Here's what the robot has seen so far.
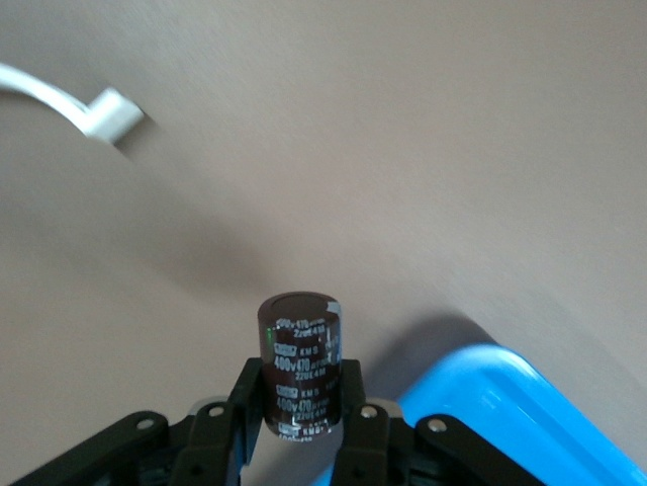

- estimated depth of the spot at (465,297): 24.4 centimeters
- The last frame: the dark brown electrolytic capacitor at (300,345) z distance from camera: 12.8 centimeters
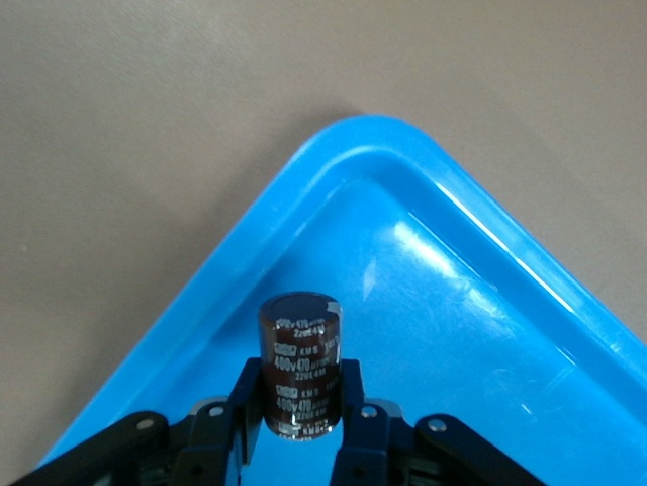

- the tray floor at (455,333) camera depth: 19.6 centimeters
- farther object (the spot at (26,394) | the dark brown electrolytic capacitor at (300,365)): the spot at (26,394)
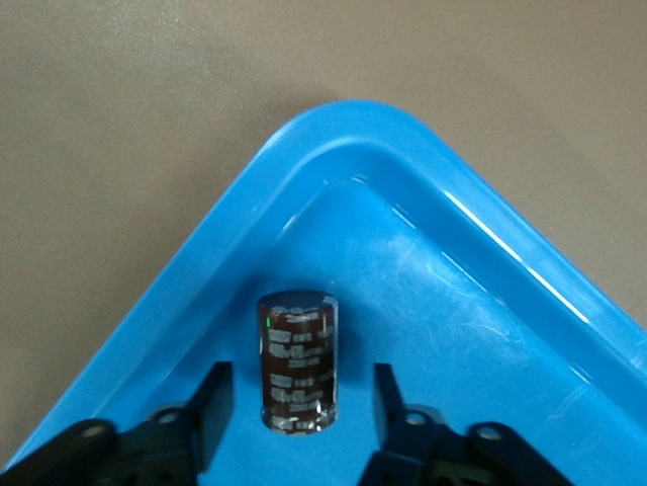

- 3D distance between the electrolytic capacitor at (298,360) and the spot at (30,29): 15.3 centimeters
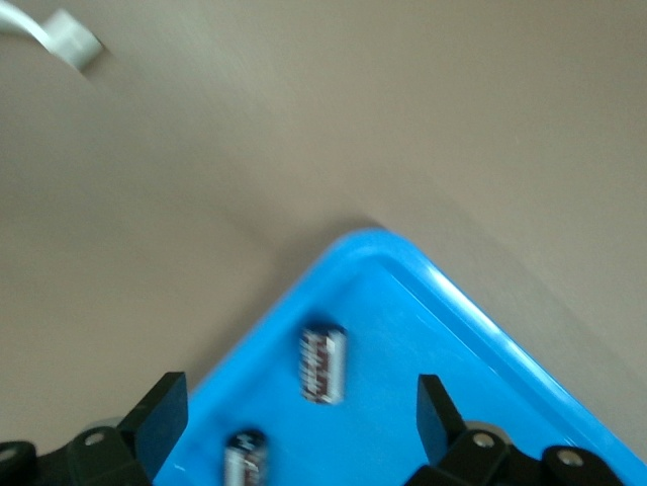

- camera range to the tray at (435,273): 23.6 centimeters
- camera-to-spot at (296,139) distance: 26.4 centimeters
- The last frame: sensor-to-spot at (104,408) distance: 29.0 centimeters
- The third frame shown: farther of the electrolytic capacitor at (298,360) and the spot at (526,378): the spot at (526,378)
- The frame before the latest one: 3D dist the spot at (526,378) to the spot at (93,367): 16.9 centimeters
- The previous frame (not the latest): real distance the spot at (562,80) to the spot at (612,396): 13.3 centimeters
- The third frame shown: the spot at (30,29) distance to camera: 14.1 centimeters
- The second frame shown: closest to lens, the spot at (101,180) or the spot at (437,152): the spot at (437,152)
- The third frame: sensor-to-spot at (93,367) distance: 13.0 centimeters
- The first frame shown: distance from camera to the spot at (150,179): 21.7 centimeters
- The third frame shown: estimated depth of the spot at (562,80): 15.2 centimeters
